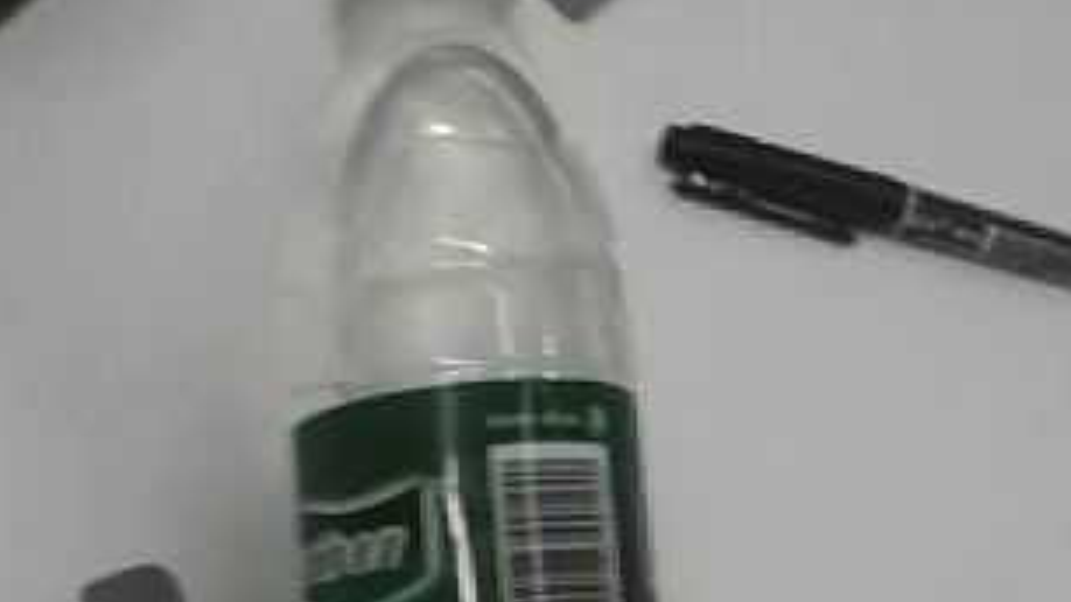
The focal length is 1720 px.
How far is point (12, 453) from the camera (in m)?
0.30
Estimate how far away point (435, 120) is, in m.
0.27
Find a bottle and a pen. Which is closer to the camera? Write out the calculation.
Bottle: pixel (467, 446), depth ≈ 25.7 cm
Pen: pixel (806, 194), depth ≈ 32.8 cm
Depths: 25.7 < 32.8
Closer: bottle
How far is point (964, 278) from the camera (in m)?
0.34
